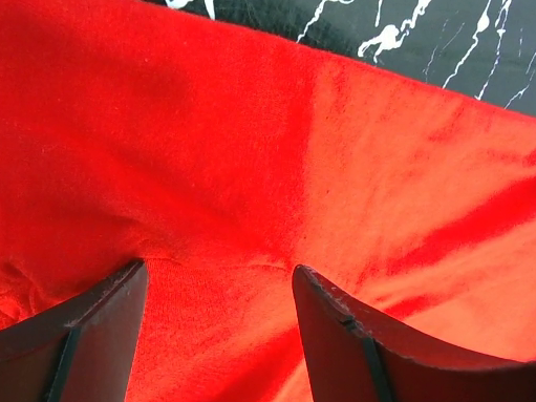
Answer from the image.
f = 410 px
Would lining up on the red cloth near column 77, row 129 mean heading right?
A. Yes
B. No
B
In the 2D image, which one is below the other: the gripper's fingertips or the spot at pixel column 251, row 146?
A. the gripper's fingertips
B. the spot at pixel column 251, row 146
A
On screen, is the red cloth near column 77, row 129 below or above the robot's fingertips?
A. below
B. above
B
